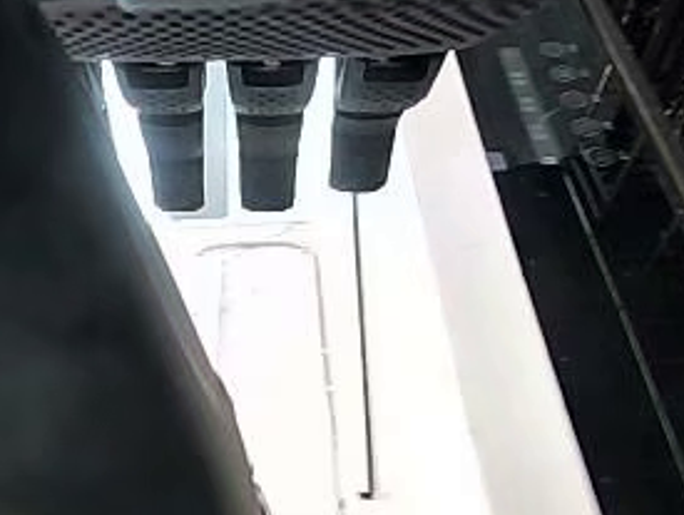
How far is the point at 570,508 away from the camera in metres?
0.28

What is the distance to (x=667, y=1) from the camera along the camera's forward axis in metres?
0.56

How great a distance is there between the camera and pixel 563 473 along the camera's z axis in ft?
0.94

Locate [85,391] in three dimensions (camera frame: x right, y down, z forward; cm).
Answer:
(-2.0, 1.0, 5.6)

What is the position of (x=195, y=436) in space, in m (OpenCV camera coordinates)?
(-0.013, 0.015, 0.063)

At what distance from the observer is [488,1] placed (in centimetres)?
7.2

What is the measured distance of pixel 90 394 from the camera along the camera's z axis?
5.7 cm

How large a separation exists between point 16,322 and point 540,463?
26.6 centimetres

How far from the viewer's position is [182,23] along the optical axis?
74mm

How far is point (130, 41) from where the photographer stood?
0.08 metres

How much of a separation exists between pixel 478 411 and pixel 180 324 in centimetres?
25.4

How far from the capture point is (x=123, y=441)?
0.193ft

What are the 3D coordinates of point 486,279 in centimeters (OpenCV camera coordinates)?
(6.0, 1.0, 34.2)

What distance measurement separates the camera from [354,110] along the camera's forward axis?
6.23 inches
